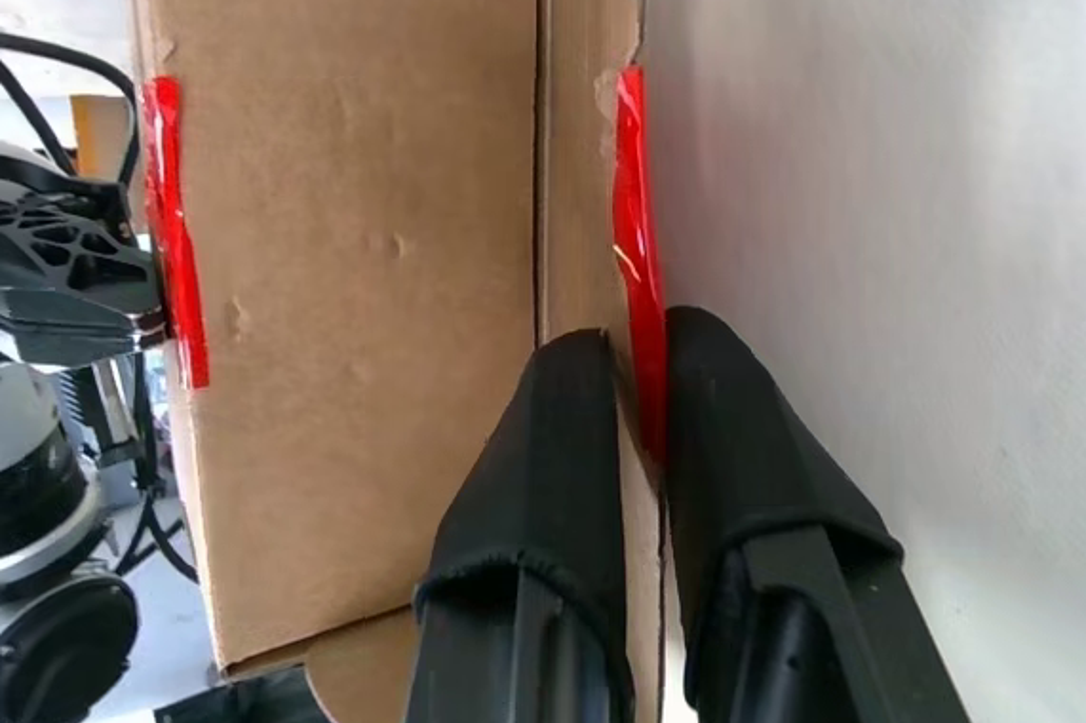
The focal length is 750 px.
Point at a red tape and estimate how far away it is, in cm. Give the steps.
Position in the image: (636, 248)
Edges: (621, 77), (655, 456)
Size in pixels = √((655 - 621)² + (456 - 77)²) = 381 px
Real size ≈ 4.1 cm
Distance from the camera = focal length · real size / size in pixels = 750 · 4.1 / 381 = 8.1 cm
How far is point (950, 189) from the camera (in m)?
0.10
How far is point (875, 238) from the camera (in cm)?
10.9
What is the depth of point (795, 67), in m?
0.12
